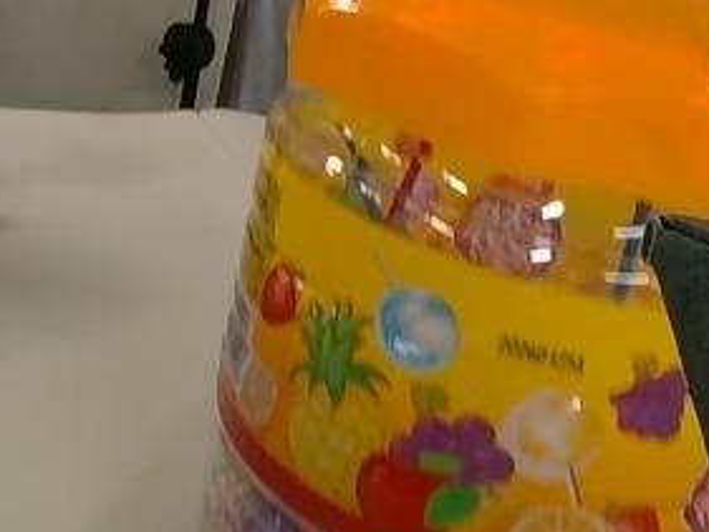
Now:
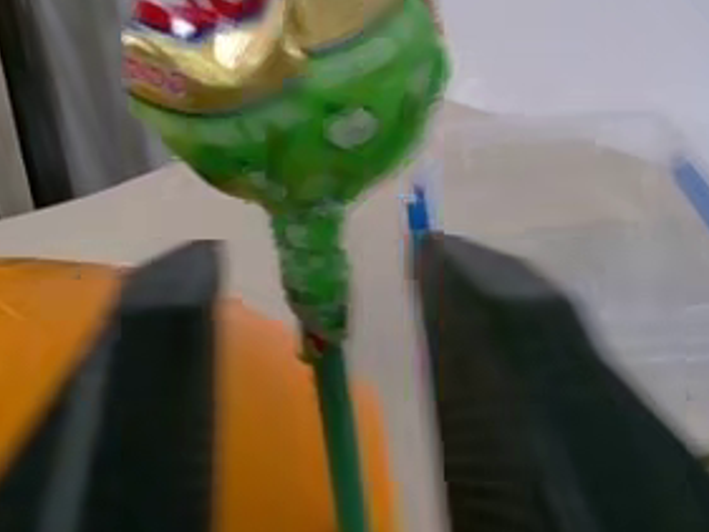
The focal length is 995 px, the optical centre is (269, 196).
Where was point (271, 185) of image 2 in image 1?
moved
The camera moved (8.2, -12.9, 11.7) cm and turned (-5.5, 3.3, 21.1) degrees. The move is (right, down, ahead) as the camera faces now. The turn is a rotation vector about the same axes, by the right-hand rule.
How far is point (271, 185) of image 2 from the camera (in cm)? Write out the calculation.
In image 1: it moved, so can't triangulate
Estimated depth ≈ 9.6 cm
